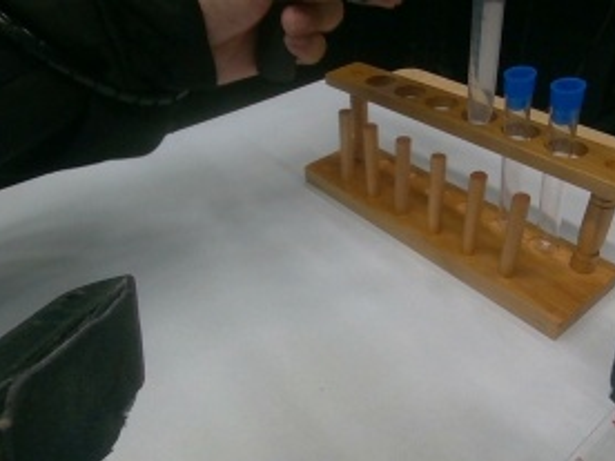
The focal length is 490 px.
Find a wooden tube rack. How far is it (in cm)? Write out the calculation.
Location: (551, 283)
Edge pixels: (443, 268), (499, 110)
Size in pixels = sqrt((499 - 443)^2 + (268 - 110)^2) = 168 px
Actual size ≈ 10.6 cm
Depth = focal length * actual size / size in pixels = 490 * 10.6 / 168 = 30.9 cm
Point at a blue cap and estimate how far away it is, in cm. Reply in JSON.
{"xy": [520, 74], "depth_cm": 26.3}
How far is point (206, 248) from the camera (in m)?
0.362
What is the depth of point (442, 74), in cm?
156.1
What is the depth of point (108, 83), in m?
0.263
